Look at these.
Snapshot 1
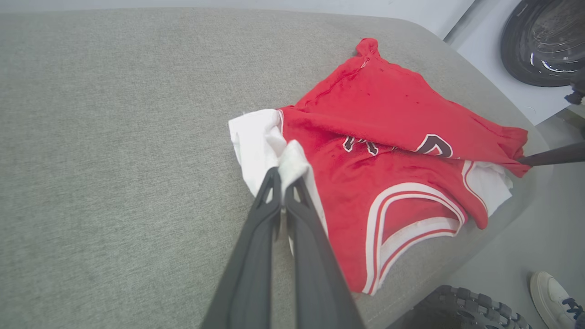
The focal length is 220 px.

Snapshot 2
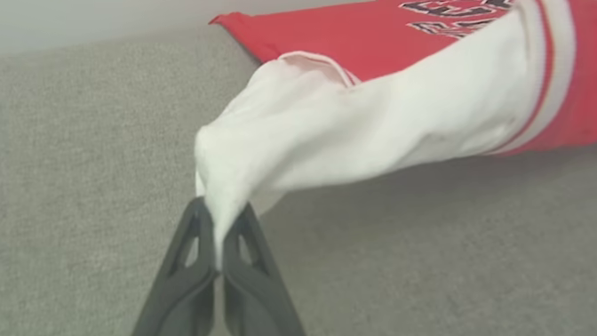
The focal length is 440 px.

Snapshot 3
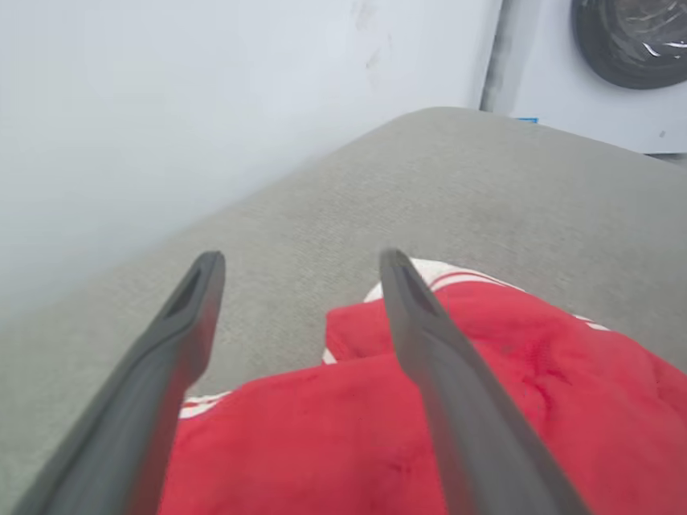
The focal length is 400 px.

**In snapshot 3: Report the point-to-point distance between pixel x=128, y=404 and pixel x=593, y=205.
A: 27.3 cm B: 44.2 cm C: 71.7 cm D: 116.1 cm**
B: 44.2 cm

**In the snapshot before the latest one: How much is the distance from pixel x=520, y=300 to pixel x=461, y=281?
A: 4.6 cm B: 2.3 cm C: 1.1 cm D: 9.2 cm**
B: 2.3 cm

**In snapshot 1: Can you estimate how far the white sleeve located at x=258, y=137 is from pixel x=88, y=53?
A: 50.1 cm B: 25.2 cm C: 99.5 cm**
B: 25.2 cm

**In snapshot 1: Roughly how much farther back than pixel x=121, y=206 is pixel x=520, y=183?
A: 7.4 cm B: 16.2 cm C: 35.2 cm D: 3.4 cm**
B: 16.2 cm

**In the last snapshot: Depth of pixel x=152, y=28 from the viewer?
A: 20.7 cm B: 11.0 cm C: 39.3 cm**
C: 39.3 cm

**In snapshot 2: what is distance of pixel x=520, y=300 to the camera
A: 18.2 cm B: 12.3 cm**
A: 18.2 cm

